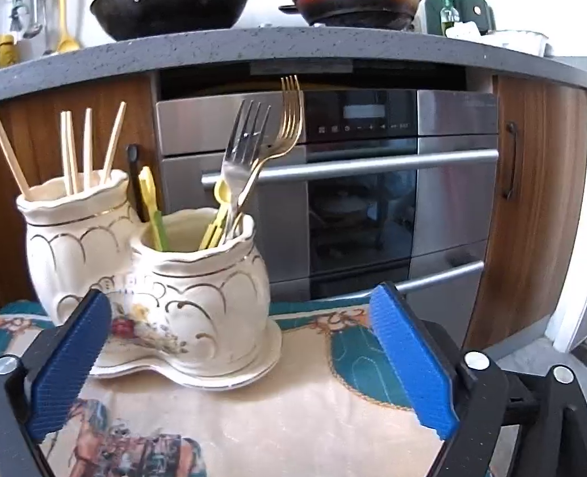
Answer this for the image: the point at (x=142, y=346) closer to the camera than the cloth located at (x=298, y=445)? no
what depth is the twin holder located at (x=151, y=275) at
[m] Estimated at 0.194m.
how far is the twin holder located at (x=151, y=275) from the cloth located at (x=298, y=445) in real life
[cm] Approximately 14.0cm.
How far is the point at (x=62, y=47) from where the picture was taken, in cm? Its depth is about 72.9cm.
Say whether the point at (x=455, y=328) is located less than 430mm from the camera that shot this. no
